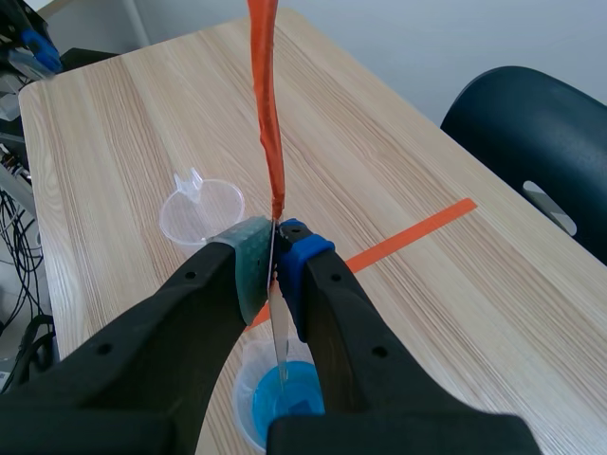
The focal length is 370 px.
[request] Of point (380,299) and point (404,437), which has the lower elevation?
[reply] point (380,299)
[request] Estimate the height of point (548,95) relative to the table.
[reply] 0.061 m
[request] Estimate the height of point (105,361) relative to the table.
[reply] 0.343 m
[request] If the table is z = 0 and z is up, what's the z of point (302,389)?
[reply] 0.024 m
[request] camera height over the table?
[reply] 0.404 m
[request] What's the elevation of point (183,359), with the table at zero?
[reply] 0.326 m
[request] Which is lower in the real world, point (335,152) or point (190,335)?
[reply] point (335,152)
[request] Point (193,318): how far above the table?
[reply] 0.328 m
